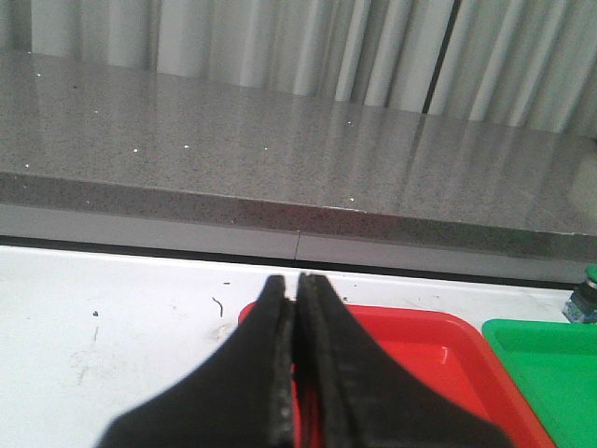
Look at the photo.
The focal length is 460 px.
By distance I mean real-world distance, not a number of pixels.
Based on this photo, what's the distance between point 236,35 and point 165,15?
around 16.6 cm
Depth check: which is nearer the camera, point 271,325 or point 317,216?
point 271,325
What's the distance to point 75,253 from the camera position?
around 56.2 cm
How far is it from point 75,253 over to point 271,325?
around 54.2 cm
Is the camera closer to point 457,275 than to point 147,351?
no
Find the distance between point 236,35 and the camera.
around 111.1 cm
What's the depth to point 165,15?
around 106.5 cm
